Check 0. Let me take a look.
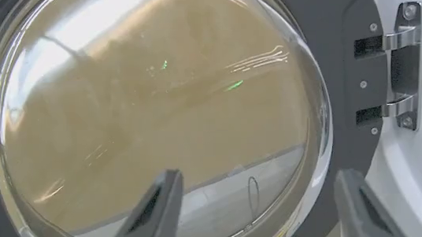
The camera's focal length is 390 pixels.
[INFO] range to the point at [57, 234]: 0.33 meters
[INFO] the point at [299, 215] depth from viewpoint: 0.36 meters
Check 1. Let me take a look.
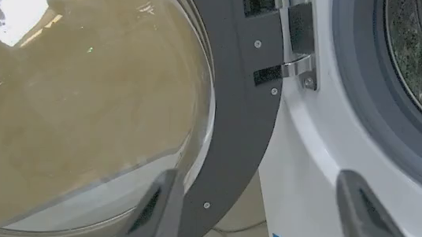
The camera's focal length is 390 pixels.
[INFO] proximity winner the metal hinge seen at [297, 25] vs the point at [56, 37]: the point at [56, 37]
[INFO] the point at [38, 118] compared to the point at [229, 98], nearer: the point at [38, 118]
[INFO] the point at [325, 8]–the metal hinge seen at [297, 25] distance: 0.03 meters
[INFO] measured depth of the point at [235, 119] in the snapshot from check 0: 0.35 meters
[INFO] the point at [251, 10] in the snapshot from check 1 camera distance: 0.40 meters
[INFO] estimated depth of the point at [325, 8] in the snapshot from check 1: 0.41 meters
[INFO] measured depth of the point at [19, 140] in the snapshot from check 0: 0.32 meters
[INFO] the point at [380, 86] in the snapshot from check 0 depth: 0.39 meters
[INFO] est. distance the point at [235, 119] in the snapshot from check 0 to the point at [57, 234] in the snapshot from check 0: 0.18 meters
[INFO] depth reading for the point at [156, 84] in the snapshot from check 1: 0.37 meters
